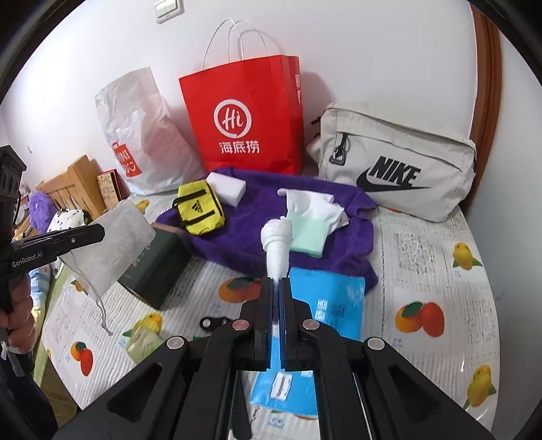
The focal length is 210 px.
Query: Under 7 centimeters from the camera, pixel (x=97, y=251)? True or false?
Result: False
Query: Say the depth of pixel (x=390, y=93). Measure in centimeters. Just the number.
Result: 35.2
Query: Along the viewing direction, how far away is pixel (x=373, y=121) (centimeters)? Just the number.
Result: 31.1
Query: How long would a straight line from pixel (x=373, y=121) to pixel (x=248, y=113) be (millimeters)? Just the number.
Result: 233
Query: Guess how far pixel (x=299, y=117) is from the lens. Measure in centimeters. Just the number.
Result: 40.1
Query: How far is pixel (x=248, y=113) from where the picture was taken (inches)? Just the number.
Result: 13.7
